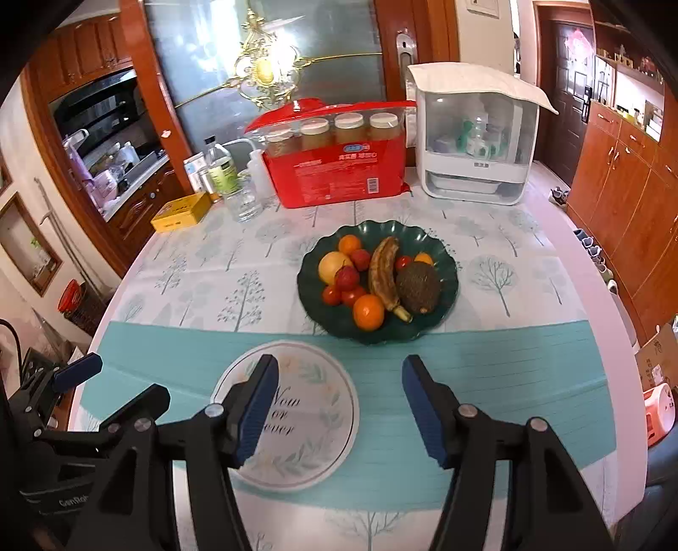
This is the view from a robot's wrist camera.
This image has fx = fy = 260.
### hey which is further back, the point at <482, 369> or the point at <338, 149>
the point at <338, 149>

### In terms of depth, which comes first from the camera: the point at <282, 209> or the point at <474, 371>?
the point at <474, 371>

### Depth reading at the point at <363, 483>? No need to be exact.
~23cm

### distance camera the point at <506, 371>
No need to be exact.
~28cm

